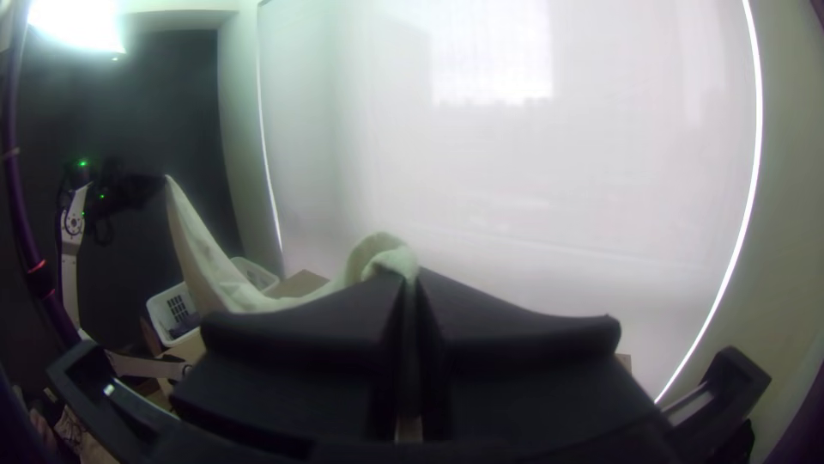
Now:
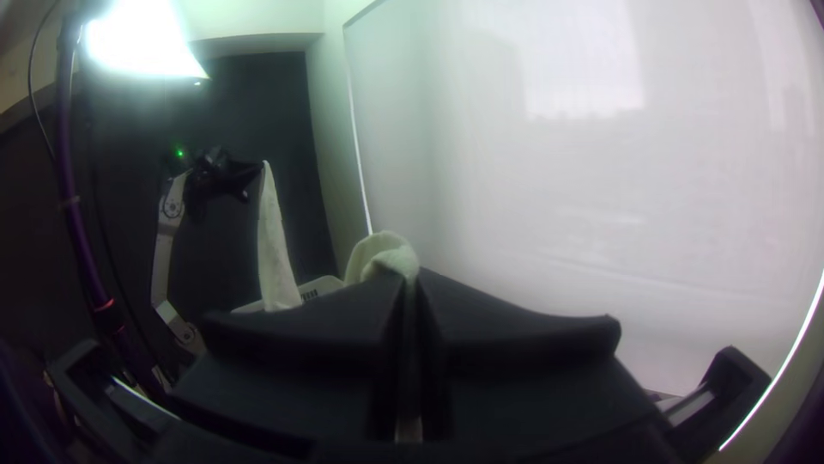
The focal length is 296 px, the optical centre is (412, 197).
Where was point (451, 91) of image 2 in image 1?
[357, 72]
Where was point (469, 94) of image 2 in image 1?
[374, 75]
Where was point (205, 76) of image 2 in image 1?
[122, 51]
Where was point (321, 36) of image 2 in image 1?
[235, 14]
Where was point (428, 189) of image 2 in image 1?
[331, 168]
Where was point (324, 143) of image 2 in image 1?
[230, 126]
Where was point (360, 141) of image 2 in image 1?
[265, 122]
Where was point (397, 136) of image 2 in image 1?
[302, 116]
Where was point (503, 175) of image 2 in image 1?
[403, 152]
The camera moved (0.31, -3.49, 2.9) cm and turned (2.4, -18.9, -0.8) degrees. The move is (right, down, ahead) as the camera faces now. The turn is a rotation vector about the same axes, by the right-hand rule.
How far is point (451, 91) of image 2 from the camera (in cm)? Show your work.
Same point in image 1: (357, 72)
Lens distortion: too large to triangulate
Depth ≈ 90.5 cm
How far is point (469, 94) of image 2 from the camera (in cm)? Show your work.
Same point in image 1: (374, 75)
Lens distortion: small
With the camera's turn undone = (374, 75) rotated by (-2.4, 18.9, 0.8) degrees = (474, 88)
Disparity in y = 88 − 94 = -6 px, too small to triangulate
Depth ≈ 85.5 cm
